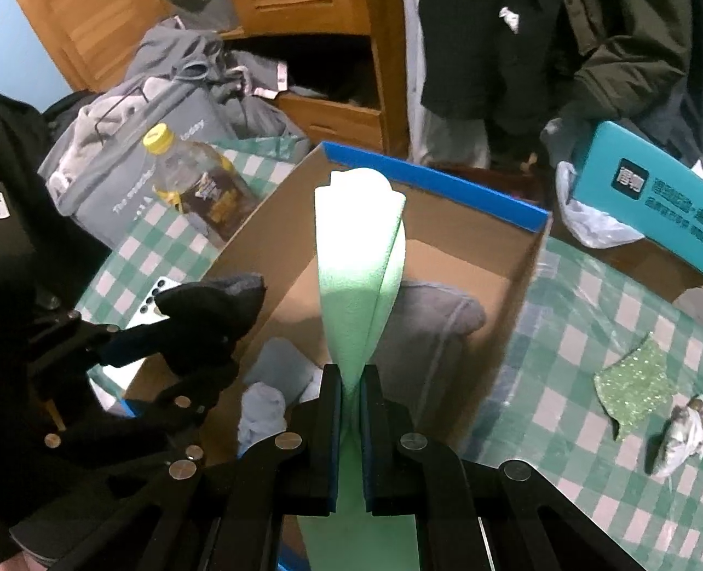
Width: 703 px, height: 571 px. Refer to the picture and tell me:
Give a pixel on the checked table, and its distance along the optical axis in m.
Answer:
[570,407], 0.254 m

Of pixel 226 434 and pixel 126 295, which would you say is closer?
pixel 226 434

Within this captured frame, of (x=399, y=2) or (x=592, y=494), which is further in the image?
(x=399, y=2)

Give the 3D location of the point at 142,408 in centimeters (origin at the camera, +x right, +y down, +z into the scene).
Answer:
(-17.4, 10.2, 22.9)

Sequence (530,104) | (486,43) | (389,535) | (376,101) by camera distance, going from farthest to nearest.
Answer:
1. (376,101)
2. (530,104)
3. (486,43)
4. (389,535)

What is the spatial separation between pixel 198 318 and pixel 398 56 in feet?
2.347

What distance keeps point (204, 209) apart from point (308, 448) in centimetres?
29.8

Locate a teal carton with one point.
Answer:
(657, 200)

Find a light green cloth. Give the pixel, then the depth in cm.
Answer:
(359, 265), 12.6 cm

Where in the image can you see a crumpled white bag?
(691, 429)

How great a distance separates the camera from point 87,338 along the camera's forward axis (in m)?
0.135

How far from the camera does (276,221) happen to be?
310 millimetres

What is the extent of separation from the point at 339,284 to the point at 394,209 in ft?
0.121

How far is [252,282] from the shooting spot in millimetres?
176

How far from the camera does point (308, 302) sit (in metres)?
0.358

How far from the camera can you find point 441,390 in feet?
0.820

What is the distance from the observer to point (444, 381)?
0.251m

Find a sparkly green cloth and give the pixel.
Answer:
(634,386)

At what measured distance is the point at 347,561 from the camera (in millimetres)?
94

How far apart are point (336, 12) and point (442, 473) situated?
750 mm

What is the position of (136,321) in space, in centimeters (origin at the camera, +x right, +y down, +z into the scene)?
(-28.6, 4.7, 38.2)

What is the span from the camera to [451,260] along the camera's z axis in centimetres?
34.6
